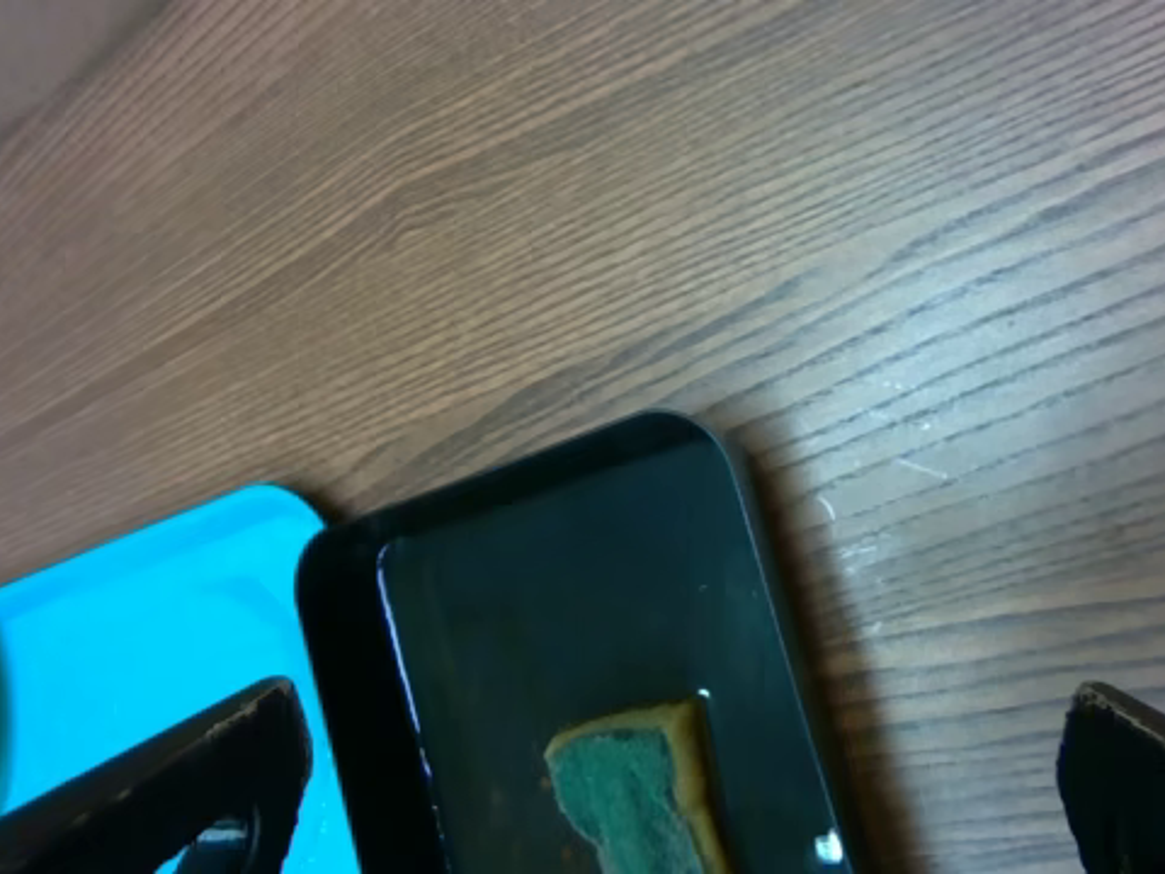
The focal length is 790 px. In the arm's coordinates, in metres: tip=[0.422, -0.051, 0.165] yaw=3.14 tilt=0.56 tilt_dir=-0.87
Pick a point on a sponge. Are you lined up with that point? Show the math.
Sponge: at (629, 756)
Going straight down, the gripper lands at: (883, 536)
Gap right in the image ~ -0.075 m
Gap up in the image ~ -0.072 m
Image right, in the arm's axes = (cos(yaw), sin(yaw)) = (cos(3.14), sin(3.14)) = (-1.000, 0.002)
Image up, in the arm's axes = (-sin(yaw), cos(yaw)) = (-0.002, -1.000)
Move = gap right * image right + gap up * image up = -0.075 * (-1.000, 0.002) + (-0.072) * (-0.002, -1.000) = (0.075, 0.072) m
Target = tip + move = (0.422, -0.051) + (0.075, 0.072) = (0.497, 0.021) m
Distance to move = sqrt(0.075**2 + 0.072**2) = 0.104 m
Lined up (within 0.02 m)? 0.104 >= 0.02, so no
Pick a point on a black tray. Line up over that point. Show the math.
Black tray: at (549, 596)
Going straight down, the gripper lands at: (883, 536)
Gap right in the image ~ -0.124 m
Gap up in the image ~ -0.030 m
Image right, in the arm's axes = (cos(yaw), sin(yaw)) = (cos(3.14), sin(3.14)) = (-1.000, 0.002)
Image up, in the arm's axes = (-sin(yaw), cos(yaw)) = (-0.002, -1.000)
Move = gap right * image right + gap up * image up = -0.124 * (-1.000, 0.002) + (-0.030) * (-0.002, -1.000) = (0.124, 0.030) m
Target = tip + move = (0.422, -0.051) + (0.124, 0.030) = (0.546, -0.021) m
Distance to move = sqrt(0.124**2 + 0.030**2) = 0.128 m
Lined up before moving (within 0.02 m)? 0.128 >= 0.02, so no
